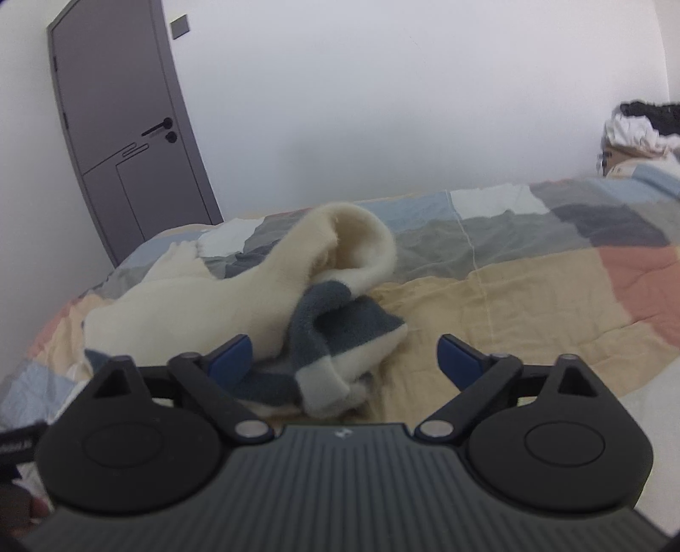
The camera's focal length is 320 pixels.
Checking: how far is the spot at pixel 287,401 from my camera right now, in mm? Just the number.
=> 226
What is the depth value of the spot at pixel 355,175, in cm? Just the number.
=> 115.5
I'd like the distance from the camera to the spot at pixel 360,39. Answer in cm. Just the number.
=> 87.6
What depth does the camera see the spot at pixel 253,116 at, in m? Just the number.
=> 1.081
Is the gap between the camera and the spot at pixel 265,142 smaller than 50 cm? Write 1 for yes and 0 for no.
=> 0
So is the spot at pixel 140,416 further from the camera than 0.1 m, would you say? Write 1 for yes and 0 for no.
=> 0
